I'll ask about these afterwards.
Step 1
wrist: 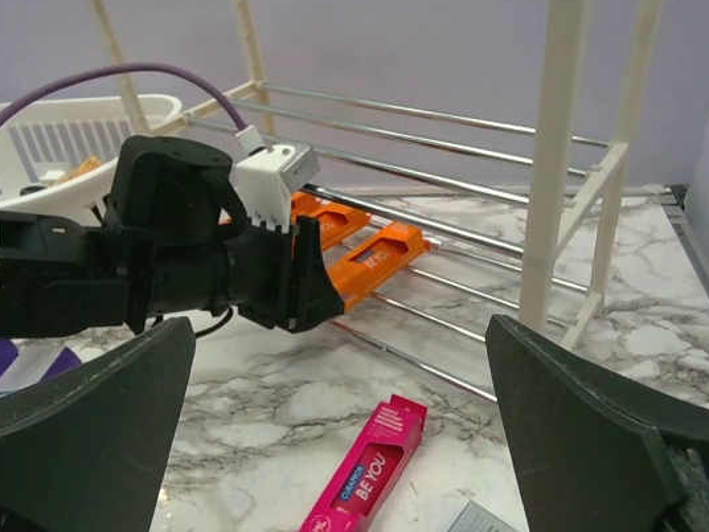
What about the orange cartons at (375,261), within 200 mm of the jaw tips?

nope

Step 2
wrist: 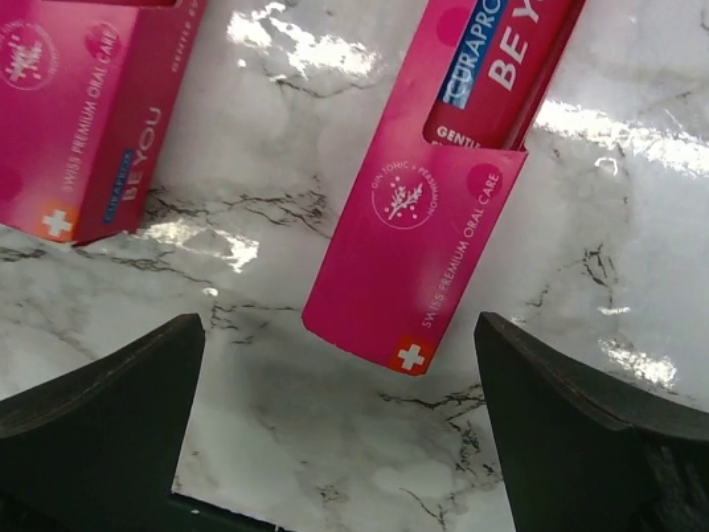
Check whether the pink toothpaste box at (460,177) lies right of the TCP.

yep

